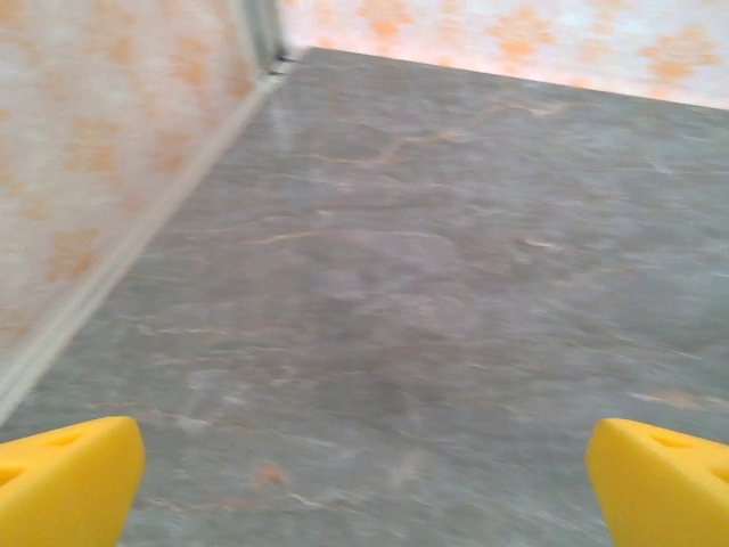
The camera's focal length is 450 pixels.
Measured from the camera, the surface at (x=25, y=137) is 32.2 cm away.
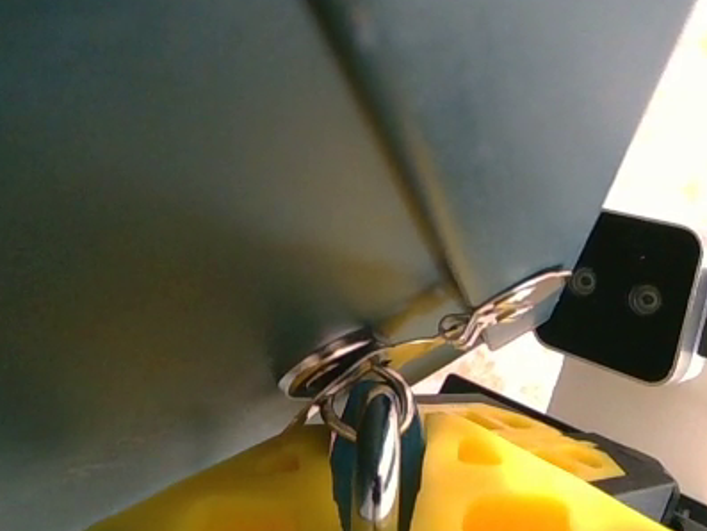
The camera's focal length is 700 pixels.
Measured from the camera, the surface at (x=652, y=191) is 65.6 cm away.
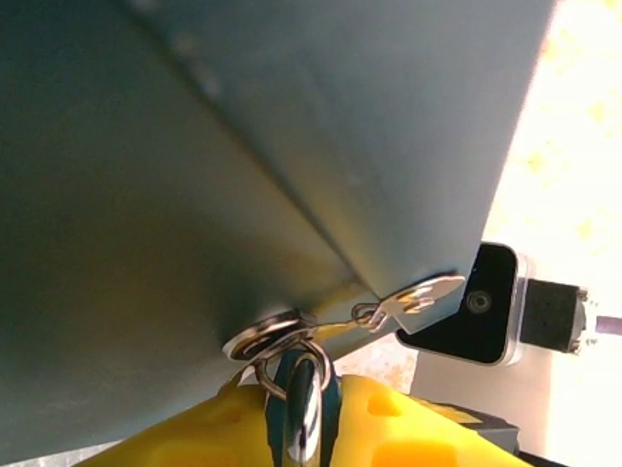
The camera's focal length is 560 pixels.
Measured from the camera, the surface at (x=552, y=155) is 67.3 cm away.
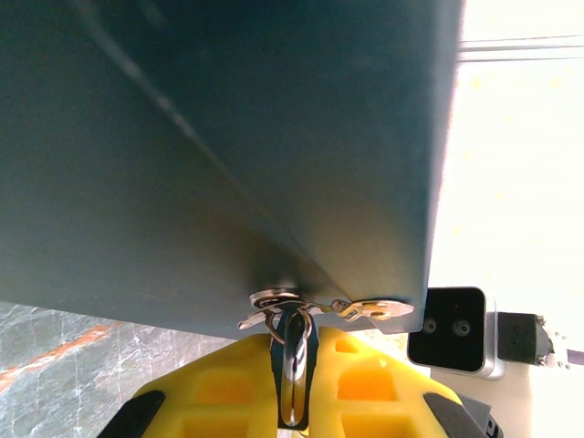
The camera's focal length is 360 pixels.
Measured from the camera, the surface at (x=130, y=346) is 15.2 cm away.
